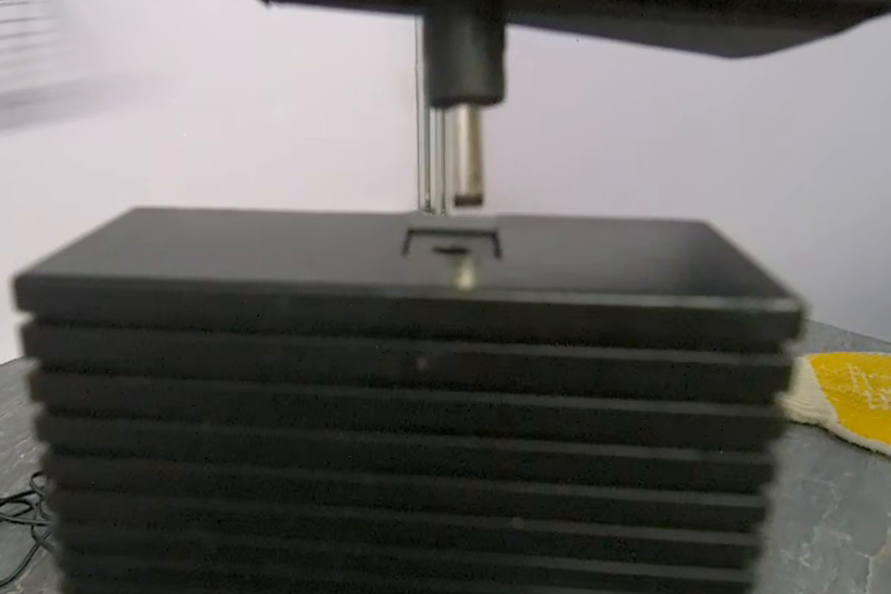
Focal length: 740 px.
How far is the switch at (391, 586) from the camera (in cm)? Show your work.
Actual size ≈ 5.9 cm
Edge pixels: (62, 586), (752, 586)
Apparent size = 752 - 62 = 690 px
Distance from the camera = focal length · actual size / apparent size = 740 · 5.9 / 690 = 6.3 cm
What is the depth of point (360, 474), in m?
0.060
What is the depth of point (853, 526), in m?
0.395
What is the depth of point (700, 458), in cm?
5.6
